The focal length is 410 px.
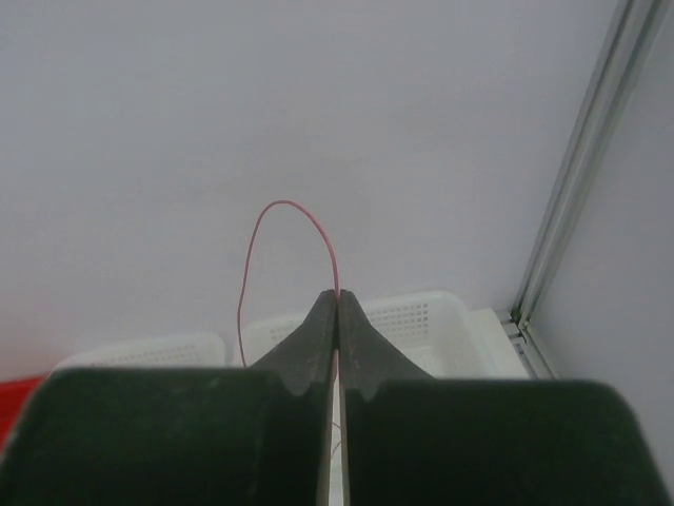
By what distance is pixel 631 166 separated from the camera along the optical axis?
449 mm

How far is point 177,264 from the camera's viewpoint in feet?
1.740

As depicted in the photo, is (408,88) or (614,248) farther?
(614,248)

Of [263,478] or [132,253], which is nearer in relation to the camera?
[263,478]

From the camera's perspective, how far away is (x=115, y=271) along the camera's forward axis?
522 millimetres

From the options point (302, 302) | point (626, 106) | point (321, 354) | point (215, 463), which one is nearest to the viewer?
point (215, 463)

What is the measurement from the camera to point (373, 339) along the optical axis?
98 millimetres

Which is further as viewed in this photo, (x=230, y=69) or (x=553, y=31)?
(x=553, y=31)

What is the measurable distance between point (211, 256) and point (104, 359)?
10.59 inches

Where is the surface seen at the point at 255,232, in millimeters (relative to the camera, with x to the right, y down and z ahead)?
(-103, -27, 515)

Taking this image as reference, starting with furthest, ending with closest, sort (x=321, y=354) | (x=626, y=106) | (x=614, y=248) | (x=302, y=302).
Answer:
1. (x=302, y=302)
2. (x=614, y=248)
3. (x=626, y=106)
4. (x=321, y=354)

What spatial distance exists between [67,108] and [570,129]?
542 millimetres

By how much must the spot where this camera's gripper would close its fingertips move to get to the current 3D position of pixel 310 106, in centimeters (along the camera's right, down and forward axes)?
(-2.6, -16.6, 26.4)

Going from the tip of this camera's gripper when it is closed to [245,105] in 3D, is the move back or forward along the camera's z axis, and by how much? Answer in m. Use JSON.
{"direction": "forward", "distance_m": 0.252}

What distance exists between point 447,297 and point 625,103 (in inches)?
13.24

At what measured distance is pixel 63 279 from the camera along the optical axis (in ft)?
1.696

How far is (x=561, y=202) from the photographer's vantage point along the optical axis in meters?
0.555

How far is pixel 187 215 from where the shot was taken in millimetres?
480

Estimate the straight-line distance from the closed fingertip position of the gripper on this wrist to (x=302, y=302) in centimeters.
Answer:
48.6

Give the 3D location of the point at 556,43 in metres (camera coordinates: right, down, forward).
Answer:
(0.224, -0.213, 0.413)

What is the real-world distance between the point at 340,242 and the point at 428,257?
0.142 meters

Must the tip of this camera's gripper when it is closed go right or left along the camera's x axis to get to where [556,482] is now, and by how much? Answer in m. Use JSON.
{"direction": "right", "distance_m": 0.016}

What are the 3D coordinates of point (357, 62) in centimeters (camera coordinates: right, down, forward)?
(1.9, -18.3, 39.2)

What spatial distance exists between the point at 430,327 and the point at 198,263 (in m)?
0.378

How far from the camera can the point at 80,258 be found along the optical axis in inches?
19.57

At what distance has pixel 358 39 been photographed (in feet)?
1.240

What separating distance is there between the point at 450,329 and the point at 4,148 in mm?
596
